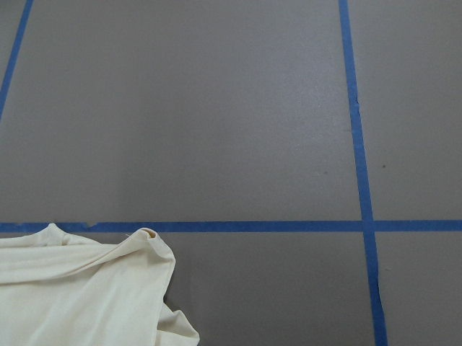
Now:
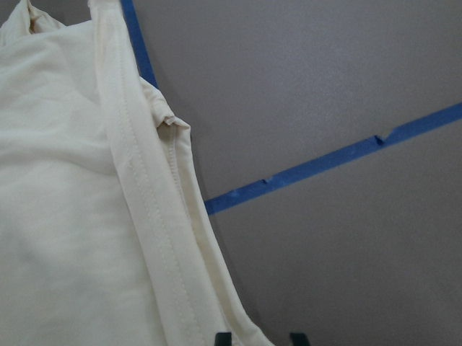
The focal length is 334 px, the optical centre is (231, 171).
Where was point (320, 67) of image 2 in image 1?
[89, 163]
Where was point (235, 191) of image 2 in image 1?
out of view
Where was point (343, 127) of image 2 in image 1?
[75, 209]
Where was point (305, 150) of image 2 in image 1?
[48, 214]
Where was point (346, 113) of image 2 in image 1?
[82, 201]
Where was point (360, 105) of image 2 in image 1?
[92, 199]
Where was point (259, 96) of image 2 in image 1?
[46, 167]
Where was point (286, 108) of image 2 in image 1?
[54, 182]
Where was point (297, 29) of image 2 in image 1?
[93, 129]
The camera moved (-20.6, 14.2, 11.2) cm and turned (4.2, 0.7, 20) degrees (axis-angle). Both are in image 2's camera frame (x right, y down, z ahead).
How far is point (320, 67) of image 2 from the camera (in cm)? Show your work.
Match in image 1: (89, 163)
Lens distortion: small
Without the rotation = (89, 163) rotated by (-4.2, -0.7, -20) degrees = (93, 237)
Parallax in x = 93 − 320 = -227 px
Pixels from centre = 93 − 231 = -138 px
Depth = (focal length × move right − pixels from centre × move ahead) ÷ parallax = (334 × (-20.6) − (-138) × 11.2) ÷ (-227) = (-6880.4 − (-1545.6)) ÷ (-227) = -5334.8 ÷ (-227) = 23.5 cm
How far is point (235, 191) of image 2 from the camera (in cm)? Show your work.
Match in image 1: out of view, so can't triangulate
Depth ≈ 21.4 cm
